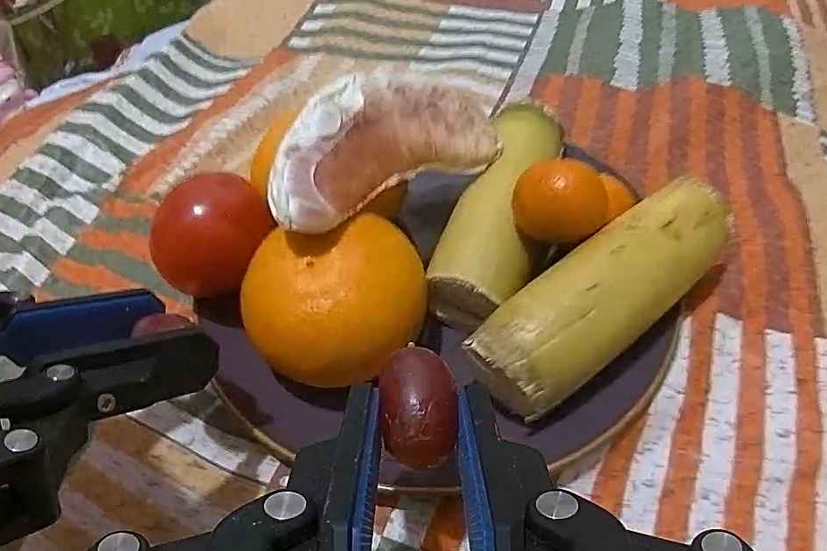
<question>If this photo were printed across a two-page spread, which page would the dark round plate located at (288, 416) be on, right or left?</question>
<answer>left</answer>
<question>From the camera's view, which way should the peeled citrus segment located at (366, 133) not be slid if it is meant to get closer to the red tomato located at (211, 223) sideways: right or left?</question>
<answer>right</answer>
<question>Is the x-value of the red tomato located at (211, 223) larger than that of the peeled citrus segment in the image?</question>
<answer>no</answer>
